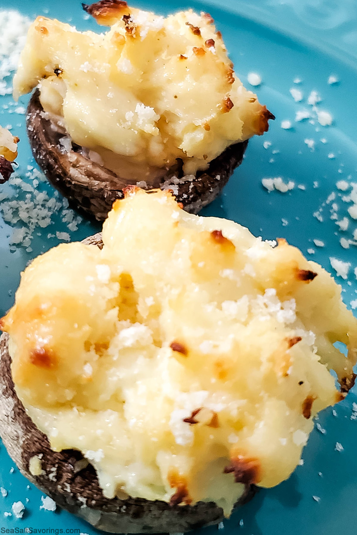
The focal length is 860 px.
Operator: What distance is the dark brown mushroom cap at (105, 182) from the camera at? [cm]
Robot: 17.3 centimetres
Operator: From where this photo was taken, how far away is the white cheese crumb at (278, 184)? [cm]
Robot: 19.5 centimetres
